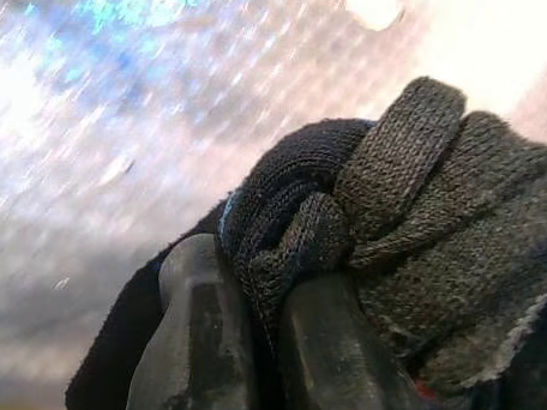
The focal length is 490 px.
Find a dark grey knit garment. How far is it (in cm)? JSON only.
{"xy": [452, 216], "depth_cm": 7.1}
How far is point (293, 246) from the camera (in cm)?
7.5
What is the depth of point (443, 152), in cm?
7.6
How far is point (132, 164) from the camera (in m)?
0.171
